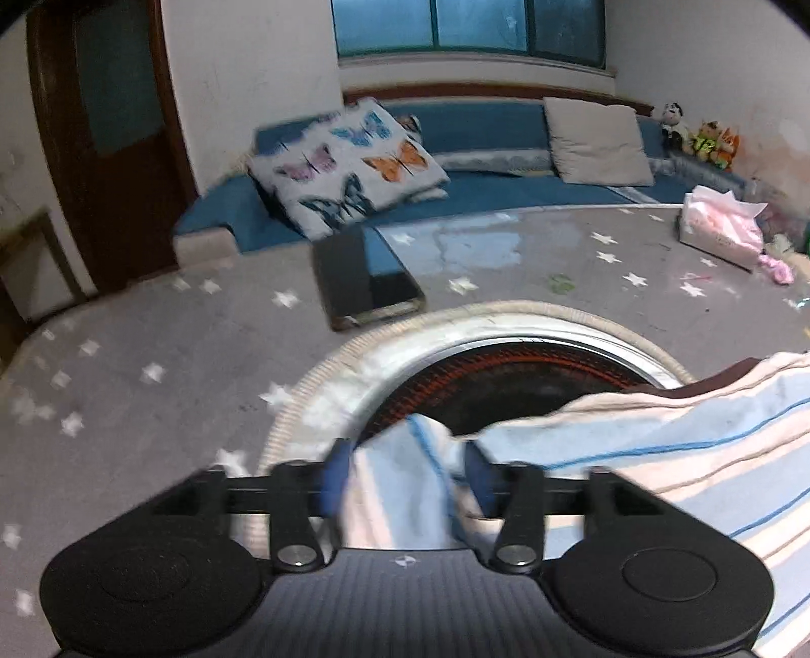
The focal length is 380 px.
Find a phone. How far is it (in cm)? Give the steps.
Pixel: (364, 284)
Endpoints: (319, 286), (402, 263)
Size in the image = sqrt((402 - 319)**2 + (286 - 263)**2) = 86 px
True size ~ 7.9 cm
Distance from the camera = focal length * true size / size in the image = 380 * 7.9 / 86 = 34.9 cm
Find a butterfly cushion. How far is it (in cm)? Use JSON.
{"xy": [355, 163], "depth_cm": 122.3}
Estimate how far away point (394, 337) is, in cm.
28.1
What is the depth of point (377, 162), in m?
1.241
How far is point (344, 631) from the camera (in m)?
0.043
